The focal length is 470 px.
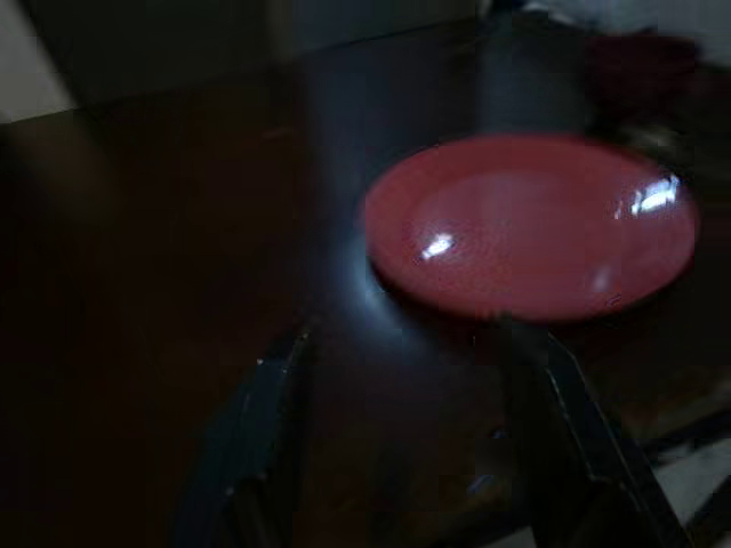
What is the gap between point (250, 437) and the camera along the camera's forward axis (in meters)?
0.07

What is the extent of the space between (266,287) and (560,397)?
9.99 inches

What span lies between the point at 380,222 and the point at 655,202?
0.610ft

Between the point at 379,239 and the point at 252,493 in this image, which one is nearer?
the point at 252,493

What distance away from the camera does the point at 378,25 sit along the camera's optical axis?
87.7 cm

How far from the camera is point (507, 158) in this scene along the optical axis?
14.82 inches

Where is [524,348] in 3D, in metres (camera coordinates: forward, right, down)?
(0.088, 0.030, 0.015)

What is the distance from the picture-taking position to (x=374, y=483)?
0.648 feet

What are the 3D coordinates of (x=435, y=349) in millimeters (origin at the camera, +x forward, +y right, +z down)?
(247, 36, 43)

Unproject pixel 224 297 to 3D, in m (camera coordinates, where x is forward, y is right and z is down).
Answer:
(0.309, -0.096, 0.018)

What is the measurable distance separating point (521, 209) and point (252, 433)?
0.984ft

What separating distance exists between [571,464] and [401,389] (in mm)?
163

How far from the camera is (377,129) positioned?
1.588 feet

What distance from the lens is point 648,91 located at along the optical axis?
0.37 m

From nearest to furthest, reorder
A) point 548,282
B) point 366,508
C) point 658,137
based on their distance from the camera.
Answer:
point 366,508
point 548,282
point 658,137

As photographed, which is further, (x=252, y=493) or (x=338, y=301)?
(x=338, y=301)

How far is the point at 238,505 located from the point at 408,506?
0.484 ft

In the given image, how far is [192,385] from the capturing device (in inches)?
9.98

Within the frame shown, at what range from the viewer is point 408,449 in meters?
0.20

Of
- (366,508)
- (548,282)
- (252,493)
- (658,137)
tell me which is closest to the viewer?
(252,493)

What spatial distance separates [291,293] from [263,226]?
93mm

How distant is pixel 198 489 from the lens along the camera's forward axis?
6.3cm
